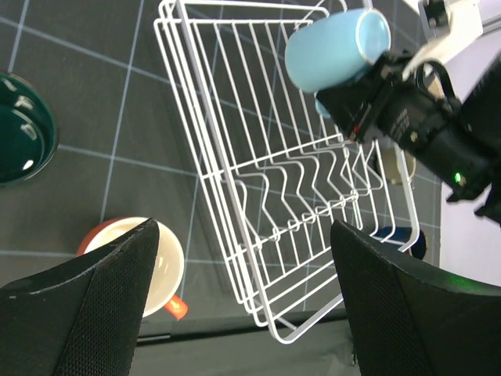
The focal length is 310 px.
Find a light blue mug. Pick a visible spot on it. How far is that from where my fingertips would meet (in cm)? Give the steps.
Where the fingertips would meet: pixel (244, 227), depth ~ 14.9 cm
Light blue mug: pixel (327, 52), depth ~ 34.2 cm
Ahead = object depth - fingertip depth = 34.2 - 14.9 = 19.3 cm
Right of the fingertips ~ 8.9 cm
Down from the fingertips ~ -17.1 cm
Straight-line distance = sqrt(ahead**2 + right**2 + down**2) = sqrt(19.3**2 + 8.9**2 + (-17.1)**2) = 27.3 cm
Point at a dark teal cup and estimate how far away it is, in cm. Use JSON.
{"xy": [28, 129], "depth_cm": 29.0}
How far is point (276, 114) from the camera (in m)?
0.47
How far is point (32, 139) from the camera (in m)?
0.29
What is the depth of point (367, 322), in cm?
10.4
